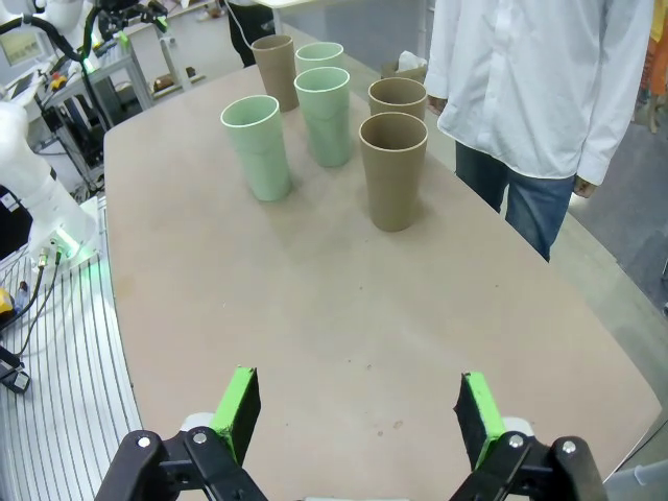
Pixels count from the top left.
the brown cup at pixel column 394, row 170 measured width ... 0.073 m.
the brown cup at pixel column 394, row 170 z-depth ... 0.448 m.
